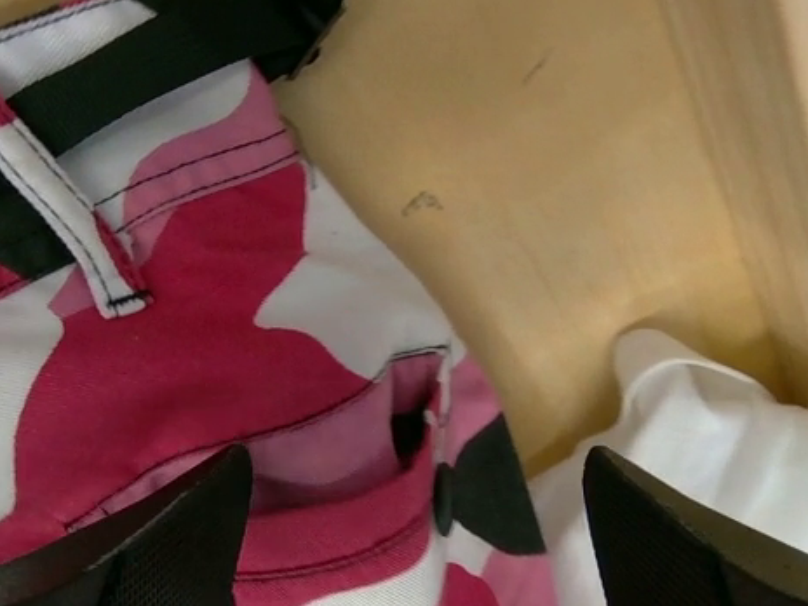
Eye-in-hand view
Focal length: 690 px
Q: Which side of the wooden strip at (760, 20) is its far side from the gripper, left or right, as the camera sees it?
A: Right.
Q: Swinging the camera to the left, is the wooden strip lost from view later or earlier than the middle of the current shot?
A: Earlier.
